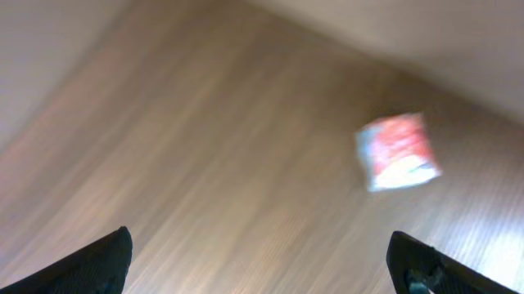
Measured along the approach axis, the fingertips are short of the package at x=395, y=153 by 18.2cm.
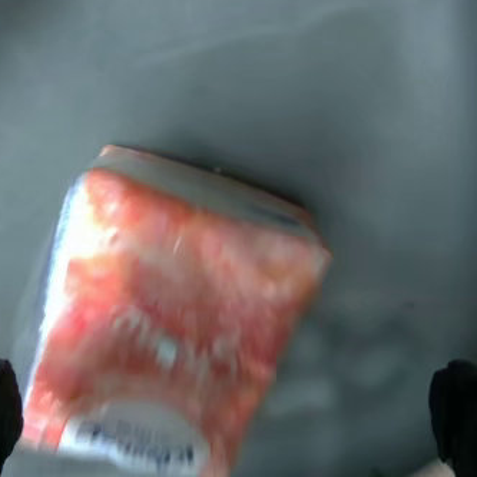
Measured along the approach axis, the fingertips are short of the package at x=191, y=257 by 0.9cm.
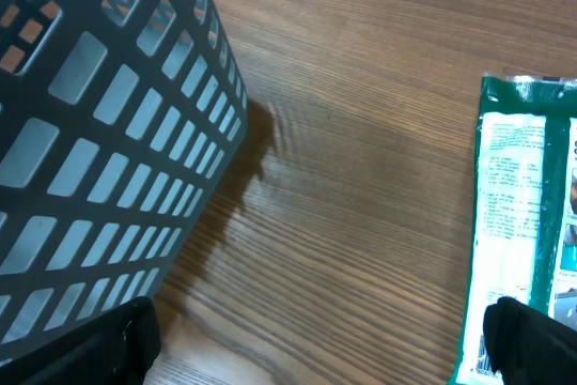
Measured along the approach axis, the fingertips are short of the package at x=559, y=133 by 22.3cm.
